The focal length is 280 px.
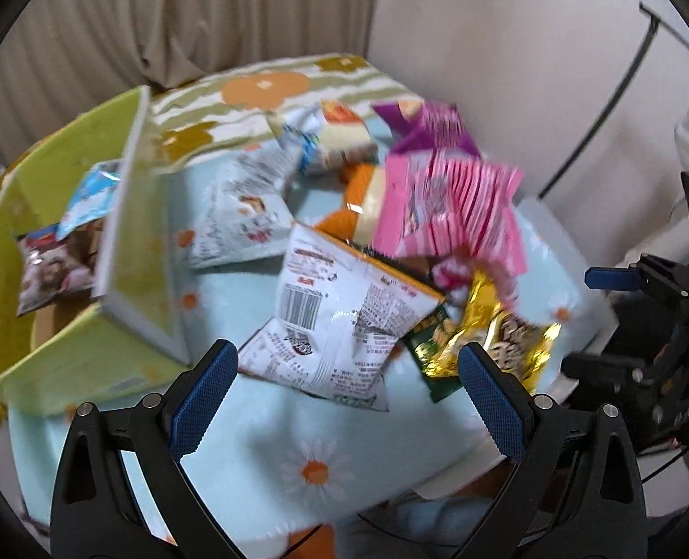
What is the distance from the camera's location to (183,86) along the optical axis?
30.47 inches

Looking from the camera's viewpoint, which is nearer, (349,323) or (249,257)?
(349,323)

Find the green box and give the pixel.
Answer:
[75,355]

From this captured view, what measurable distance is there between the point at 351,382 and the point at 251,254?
4.95 inches

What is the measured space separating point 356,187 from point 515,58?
2.514 ft

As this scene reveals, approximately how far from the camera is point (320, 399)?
7.49 inches

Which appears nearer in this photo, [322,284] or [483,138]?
[322,284]

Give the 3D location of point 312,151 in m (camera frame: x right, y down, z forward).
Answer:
(-0.032, -0.125, 0.252)

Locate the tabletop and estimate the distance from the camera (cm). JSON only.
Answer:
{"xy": [358, 459], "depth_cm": 16.8}

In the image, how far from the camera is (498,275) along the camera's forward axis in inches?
7.14

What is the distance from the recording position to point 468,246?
177 millimetres

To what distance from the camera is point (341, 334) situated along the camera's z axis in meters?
0.151

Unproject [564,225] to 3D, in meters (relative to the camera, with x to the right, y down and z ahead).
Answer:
(0.630, -0.147, 0.599)

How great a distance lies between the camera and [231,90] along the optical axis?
2.294 feet

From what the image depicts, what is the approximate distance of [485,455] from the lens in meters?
0.158

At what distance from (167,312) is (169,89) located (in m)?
1.160

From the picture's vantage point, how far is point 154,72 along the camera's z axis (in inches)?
25.99

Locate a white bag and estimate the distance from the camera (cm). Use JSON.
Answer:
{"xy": [340, 324], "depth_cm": 15.3}

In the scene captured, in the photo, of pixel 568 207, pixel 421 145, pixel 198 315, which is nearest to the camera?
pixel 198 315

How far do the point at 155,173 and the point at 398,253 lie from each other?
9.43 inches
